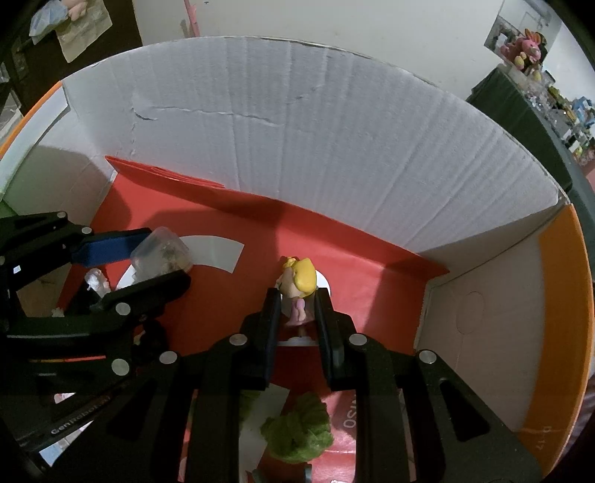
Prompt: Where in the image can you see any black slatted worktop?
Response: I can't spot any black slatted worktop.

Prompt: Is the surface at <227, 411> farther from the camera than the surface at <326, 319>, or is it the other way around? Use a full sentence.
Response: Between the surface at <227, 411> and the surface at <326, 319>, the more distant from the lens is the surface at <326, 319>.

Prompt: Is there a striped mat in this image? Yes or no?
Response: no

Prompt: Under 5 centimeters from the camera, the surface at <294, 325>? Yes or no?
Response: no

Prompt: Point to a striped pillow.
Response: I can't find the striped pillow in this picture.

